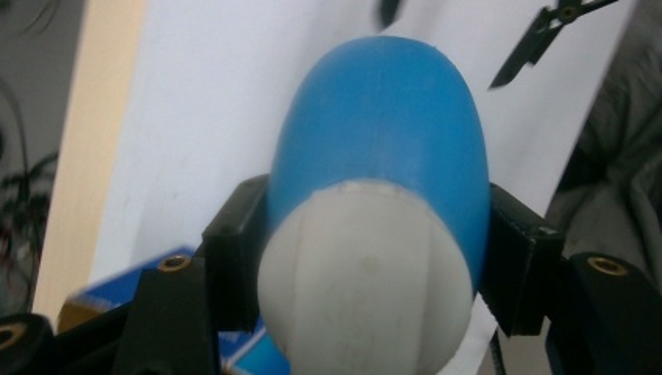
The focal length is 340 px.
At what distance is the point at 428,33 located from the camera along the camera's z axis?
355mm

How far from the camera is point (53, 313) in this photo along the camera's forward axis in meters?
0.48

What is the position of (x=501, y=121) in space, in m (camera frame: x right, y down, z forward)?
(0.180, -0.071, 0.356)

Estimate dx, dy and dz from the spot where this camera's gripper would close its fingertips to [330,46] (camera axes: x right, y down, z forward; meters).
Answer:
(-0.011, -0.162, 0.256)

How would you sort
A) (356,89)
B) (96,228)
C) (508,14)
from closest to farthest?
(356,89), (508,14), (96,228)

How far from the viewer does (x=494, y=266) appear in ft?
0.28

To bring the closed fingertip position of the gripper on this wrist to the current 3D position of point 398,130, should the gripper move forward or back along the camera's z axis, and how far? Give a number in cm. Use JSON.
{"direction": "back", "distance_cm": 3.9}

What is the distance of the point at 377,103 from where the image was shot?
78mm

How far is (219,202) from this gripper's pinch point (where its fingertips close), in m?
0.33

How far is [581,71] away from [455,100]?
0.35m

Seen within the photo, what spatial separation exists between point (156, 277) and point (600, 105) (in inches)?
23.12

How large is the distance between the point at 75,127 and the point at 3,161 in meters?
1.10

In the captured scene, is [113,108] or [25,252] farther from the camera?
[25,252]

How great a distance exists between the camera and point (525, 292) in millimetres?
74

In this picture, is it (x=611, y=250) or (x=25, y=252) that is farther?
(x=25, y=252)

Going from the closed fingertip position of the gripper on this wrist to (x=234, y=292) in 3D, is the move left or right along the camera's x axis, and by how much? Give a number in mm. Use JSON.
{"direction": "left", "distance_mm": 31}

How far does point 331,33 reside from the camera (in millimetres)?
368

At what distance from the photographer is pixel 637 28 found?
16.33 inches

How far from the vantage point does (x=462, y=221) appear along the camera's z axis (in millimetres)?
75

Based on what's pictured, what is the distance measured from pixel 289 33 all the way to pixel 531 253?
0.37 metres

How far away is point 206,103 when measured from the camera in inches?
15.60

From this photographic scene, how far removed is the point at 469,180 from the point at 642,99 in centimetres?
53.2

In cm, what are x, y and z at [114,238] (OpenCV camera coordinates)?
(-28.0, 6.5, 43.4)

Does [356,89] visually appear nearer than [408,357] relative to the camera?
No

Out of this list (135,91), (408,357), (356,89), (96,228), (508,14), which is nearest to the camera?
(408,357)

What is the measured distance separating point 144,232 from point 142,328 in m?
0.43

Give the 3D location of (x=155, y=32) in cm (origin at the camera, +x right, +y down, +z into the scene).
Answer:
(-20.6, -18.3, 39.4)
